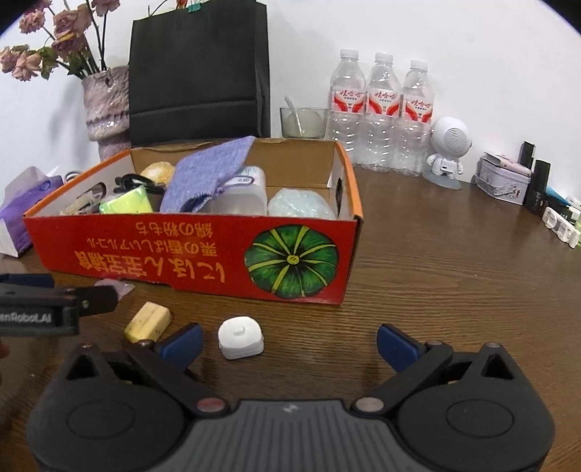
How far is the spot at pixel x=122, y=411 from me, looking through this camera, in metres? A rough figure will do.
0.05
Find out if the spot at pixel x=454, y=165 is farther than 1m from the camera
no
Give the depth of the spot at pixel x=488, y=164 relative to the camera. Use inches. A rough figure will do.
16
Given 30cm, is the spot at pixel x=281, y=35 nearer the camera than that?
no
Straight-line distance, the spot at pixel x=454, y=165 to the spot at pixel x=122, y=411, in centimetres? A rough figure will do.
55
